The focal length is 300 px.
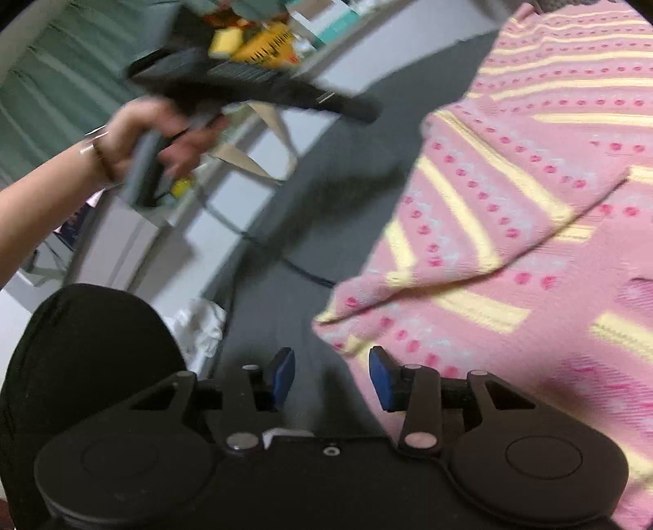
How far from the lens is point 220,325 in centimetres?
41.7

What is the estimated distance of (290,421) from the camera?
210 mm

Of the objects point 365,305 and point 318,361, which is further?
point 318,361

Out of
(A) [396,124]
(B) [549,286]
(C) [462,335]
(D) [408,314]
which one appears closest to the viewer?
(B) [549,286]

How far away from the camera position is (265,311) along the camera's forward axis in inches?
13.61

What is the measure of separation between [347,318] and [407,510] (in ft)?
0.518

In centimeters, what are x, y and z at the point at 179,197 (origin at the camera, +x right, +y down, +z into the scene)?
(-32.2, -18.4, 56.8)

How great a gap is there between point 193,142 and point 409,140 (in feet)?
0.787

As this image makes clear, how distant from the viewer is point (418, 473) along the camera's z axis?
0.048 metres

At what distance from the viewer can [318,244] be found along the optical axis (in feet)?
1.125

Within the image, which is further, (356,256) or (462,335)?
(356,256)

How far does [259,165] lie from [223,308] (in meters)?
0.339

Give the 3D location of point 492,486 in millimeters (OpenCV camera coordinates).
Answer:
(28, 35, 40)

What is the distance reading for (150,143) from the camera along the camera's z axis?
19.2 centimetres

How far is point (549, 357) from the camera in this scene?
10.3 cm

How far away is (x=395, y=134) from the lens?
0.360 m

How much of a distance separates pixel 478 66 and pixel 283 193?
424mm

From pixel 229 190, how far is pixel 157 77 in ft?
1.573

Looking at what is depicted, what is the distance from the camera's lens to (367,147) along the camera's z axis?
40.4cm

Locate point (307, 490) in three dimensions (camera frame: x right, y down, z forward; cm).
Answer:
(-0.4, 3.6, 4.5)

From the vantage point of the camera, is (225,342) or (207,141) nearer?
(207,141)

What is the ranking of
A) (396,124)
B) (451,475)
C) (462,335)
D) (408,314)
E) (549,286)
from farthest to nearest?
(396,124) > (408,314) > (462,335) > (549,286) > (451,475)

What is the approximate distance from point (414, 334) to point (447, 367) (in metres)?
0.031
